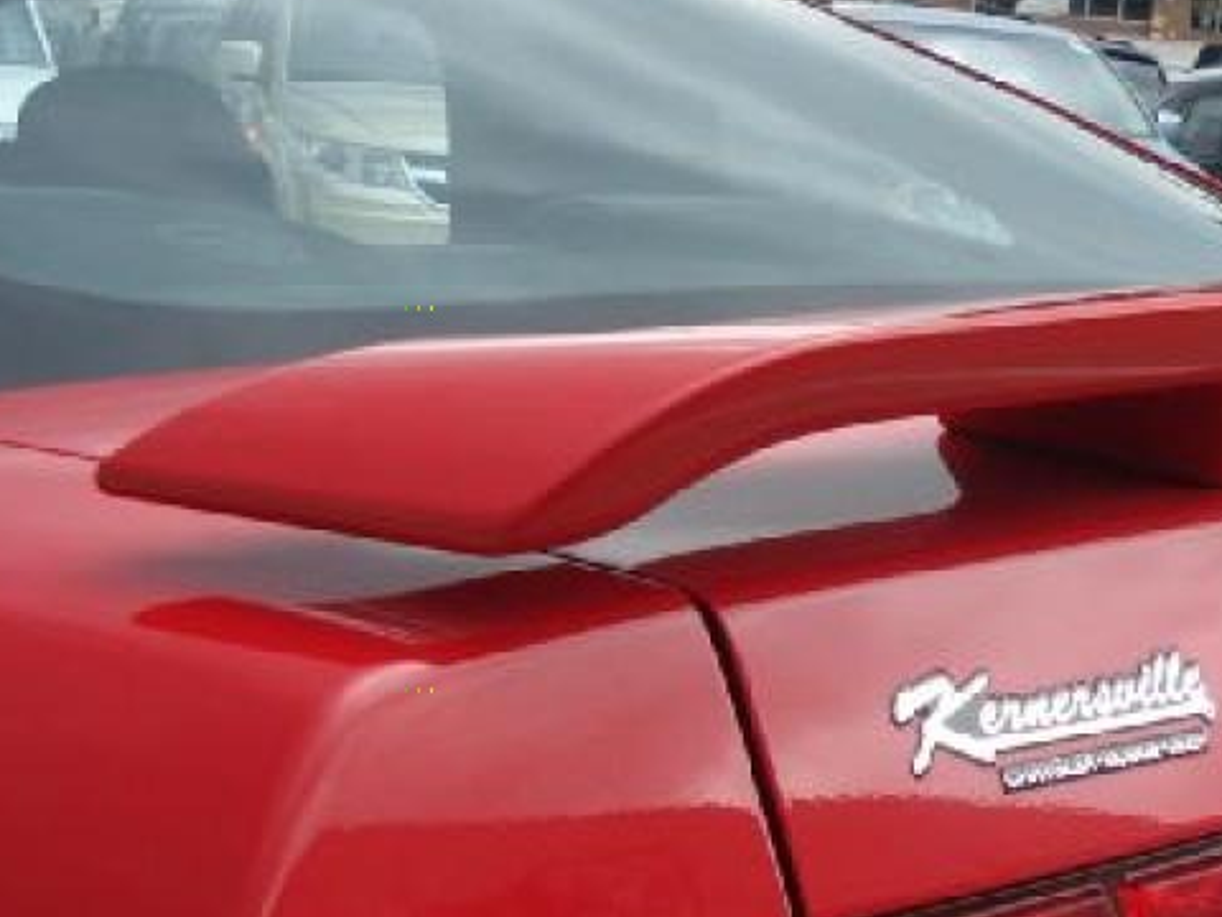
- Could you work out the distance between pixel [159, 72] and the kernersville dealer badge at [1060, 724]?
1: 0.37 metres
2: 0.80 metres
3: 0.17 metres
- 2
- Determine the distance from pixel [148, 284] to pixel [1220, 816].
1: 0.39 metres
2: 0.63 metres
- 2
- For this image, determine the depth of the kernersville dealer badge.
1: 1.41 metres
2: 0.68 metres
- 1
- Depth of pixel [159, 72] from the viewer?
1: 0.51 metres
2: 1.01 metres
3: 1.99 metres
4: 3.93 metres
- 3
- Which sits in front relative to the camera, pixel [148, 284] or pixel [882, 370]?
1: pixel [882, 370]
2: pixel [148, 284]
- 1
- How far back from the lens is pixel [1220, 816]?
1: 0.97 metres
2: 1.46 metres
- 2
